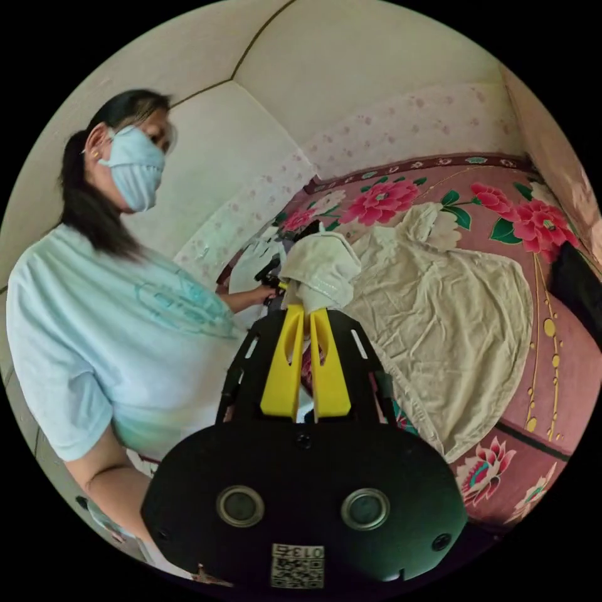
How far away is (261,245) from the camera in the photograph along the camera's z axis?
1325 millimetres

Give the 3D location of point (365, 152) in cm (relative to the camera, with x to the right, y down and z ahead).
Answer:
(69.0, -165.2, 139.1)

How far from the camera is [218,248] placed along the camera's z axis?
1893 mm

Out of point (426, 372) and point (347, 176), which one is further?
point (347, 176)

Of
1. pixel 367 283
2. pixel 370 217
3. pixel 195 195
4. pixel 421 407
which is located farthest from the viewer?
pixel 195 195

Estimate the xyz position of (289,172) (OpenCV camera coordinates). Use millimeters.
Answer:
(-162, -1728, 1886)

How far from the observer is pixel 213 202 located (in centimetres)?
164.2

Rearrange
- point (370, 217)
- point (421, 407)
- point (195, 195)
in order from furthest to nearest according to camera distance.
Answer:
point (195, 195)
point (370, 217)
point (421, 407)

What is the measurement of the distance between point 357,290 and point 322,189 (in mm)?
1893

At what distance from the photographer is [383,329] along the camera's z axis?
552 mm

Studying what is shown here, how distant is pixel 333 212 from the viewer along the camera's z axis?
137.1 cm

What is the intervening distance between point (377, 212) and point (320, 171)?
5.187 feet

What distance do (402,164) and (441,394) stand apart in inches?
73.86

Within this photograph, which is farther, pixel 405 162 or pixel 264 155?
pixel 264 155

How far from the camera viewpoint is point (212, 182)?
5.037 feet

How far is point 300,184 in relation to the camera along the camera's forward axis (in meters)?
2.038

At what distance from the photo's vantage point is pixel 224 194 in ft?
5.460

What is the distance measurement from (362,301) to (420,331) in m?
0.256

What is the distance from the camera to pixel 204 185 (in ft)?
4.932

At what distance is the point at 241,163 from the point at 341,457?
7.884 ft

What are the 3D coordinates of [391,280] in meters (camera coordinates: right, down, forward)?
(0.356, -0.102, 0.643)

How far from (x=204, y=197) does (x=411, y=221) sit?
2.002m

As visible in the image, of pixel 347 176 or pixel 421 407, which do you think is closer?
pixel 421 407
